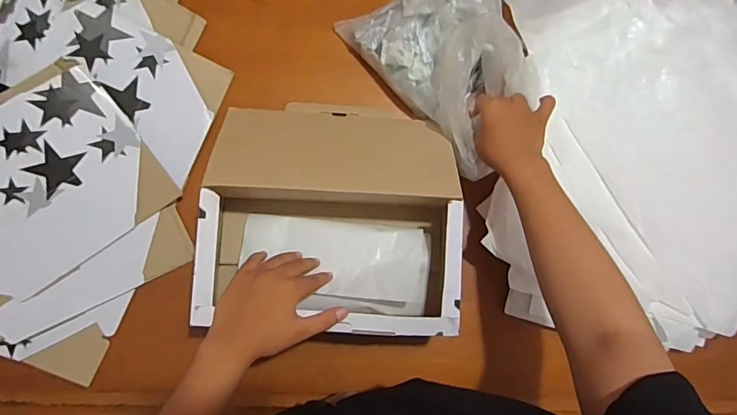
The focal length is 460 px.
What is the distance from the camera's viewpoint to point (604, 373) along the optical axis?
0.366m

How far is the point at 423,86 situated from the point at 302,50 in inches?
6.87

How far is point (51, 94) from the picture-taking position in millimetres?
515

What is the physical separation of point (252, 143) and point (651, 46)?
52.7 centimetres

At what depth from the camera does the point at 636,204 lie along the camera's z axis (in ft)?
1.925

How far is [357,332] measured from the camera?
1.575 ft

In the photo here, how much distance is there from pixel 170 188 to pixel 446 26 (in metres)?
0.385

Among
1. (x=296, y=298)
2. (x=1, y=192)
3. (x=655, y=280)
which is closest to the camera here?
(x=296, y=298)

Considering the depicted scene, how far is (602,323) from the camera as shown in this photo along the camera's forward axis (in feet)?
1.268

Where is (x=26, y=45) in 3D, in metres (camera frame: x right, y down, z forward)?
(-0.401, -0.190, 0.539)

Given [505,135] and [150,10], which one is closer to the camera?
[505,135]

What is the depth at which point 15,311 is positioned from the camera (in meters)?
0.535

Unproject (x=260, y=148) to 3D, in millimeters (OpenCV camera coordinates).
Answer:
(-127, -69, 542)

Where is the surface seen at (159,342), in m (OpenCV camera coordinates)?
(-0.255, 0.164, 0.562)

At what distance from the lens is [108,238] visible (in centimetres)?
54.6

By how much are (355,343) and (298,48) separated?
394 millimetres

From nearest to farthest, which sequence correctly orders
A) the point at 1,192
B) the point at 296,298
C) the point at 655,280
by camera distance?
the point at 296,298 → the point at 1,192 → the point at 655,280

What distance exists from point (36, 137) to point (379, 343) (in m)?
0.463

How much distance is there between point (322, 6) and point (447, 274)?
39.7 centimetres

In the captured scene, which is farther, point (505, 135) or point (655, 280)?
point (655, 280)

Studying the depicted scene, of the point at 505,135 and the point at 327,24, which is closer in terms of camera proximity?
the point at 505,135

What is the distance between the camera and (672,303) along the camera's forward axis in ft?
1.861

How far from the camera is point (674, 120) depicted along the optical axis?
0.600 metres
